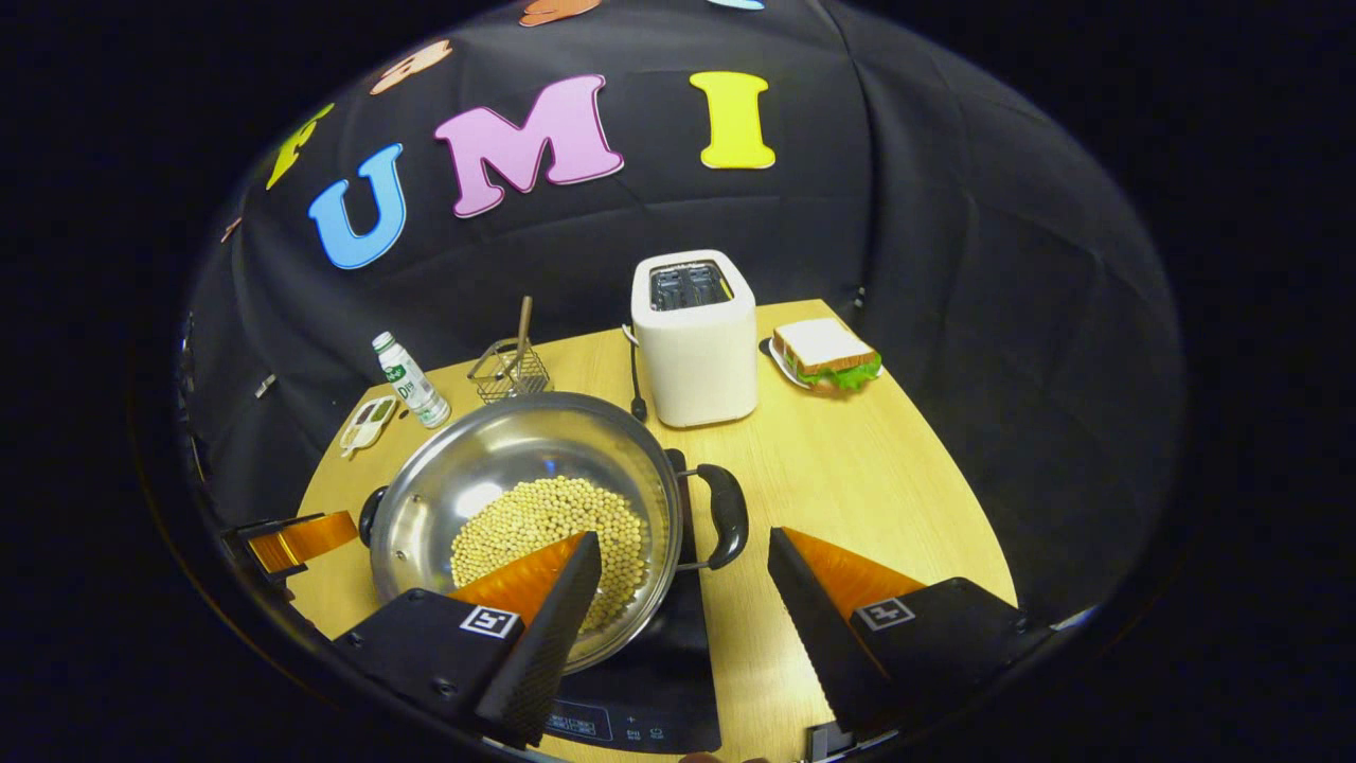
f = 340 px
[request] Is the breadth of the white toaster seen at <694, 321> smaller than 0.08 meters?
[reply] No.
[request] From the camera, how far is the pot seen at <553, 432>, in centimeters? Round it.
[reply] 29 centimeters.
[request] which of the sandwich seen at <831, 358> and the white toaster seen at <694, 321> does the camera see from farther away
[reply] The sandwich.
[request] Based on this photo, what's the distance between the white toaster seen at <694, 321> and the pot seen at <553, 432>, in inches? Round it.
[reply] 7 inches.
